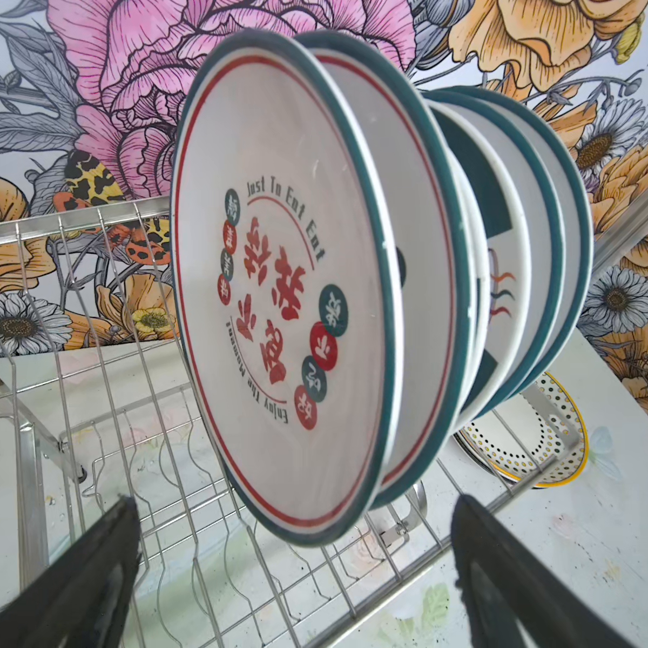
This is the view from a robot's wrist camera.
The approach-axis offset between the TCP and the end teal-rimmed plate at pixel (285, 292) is 88 mm.
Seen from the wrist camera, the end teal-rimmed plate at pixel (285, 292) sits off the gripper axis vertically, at 23 mm up.
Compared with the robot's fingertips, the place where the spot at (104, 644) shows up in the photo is lower.
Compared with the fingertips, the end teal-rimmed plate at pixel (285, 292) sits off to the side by 4 mm to the left.
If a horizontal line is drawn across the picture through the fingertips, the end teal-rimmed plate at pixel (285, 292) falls above it.
